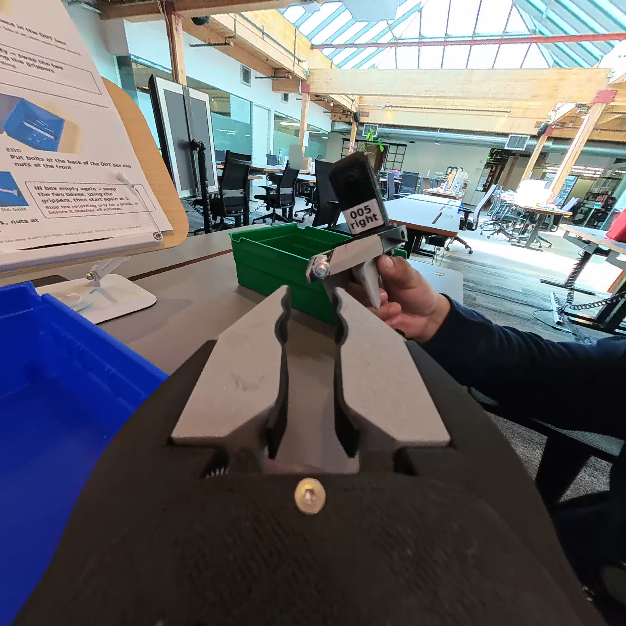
### Who is nearer to the camera, the surface at (614, 7) or the surface at (613, 224)? Answer in a sentence.
Comparing the surface at (614, 7) with the surface at (613, 224), the nearer to the camera is the surface at (613, 224).

### Report the point-to-point distance between the surface at (264, 438) and the surface at (338, 449). Roughly is fine. Answer in a sentence.
The 3D distance between the surface at (264, 438) and the surface at (338, 449) comes to 0.2 m.

### Okay, the surface at (588, 62) versus the surface at (338, 449): which one's closer to the camera? Answer in a sentence.
Between the surface at (588, 62) and the surface at (338, 449), the one closer to the camera is the surface at (338, 449).

### What's the length of the vector from the surface at (614, 7) to the surface at (2, 206)? Roughly is fine. Answer in a sentence.
From the surface at (614, 7) to the surface at (2, 206) it is 7.1 m.

